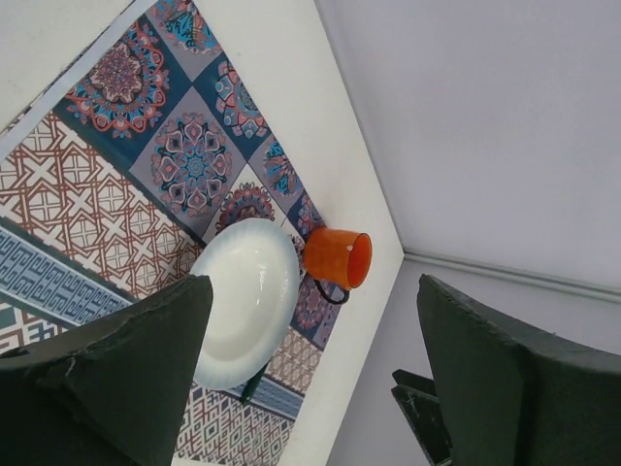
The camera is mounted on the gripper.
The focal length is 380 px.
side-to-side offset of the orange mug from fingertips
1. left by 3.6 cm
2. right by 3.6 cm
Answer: 2
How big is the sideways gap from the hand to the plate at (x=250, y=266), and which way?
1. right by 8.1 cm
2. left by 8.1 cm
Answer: 2
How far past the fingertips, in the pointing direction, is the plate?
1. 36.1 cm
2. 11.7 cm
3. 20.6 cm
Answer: 3
